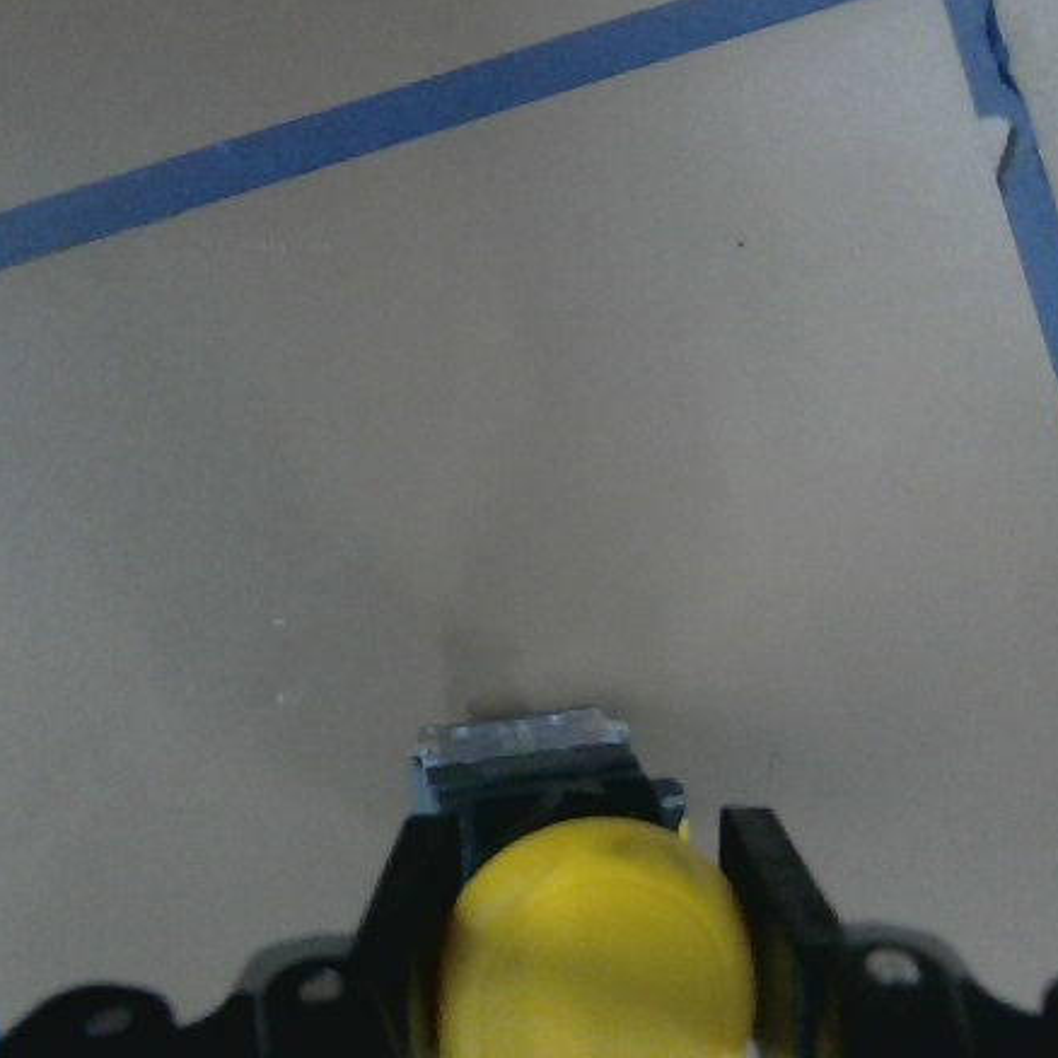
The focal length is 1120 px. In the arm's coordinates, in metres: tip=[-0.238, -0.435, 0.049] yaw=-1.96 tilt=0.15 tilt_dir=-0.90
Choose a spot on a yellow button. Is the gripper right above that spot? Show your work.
Yellow button: at (595, 938)
Where the gripper would land: (582, 883)
Gap right in the picture ~ -0.002 m
Gap up in the picture ~ 0.002 m
Picture right, in the arm's axes = (cos(yaw), sin(yaw)) = (cos(-1.96), sin(-1.96)) = (-0.379, -0.925)
Picture up, in the arm's axes = (-sin(yaw), cos(yaw)) = (0.925, -0.379)
Move = gap right * picture right + gap up * picture up = -0.002 * (-0.379, -0.925) + 0.002 * (0.925, -0.379) = (0.003, 0.001) m
Target = tip + move = (-0.238, -0.435) + (0.003, 0.001) = (-0.235, -0.434) m
Length of the move = sqrt(0.003**2 + 0.001**2) = 0.003 m
Lined up (within 0.02 m)? 0.003 < 0.02, so yes
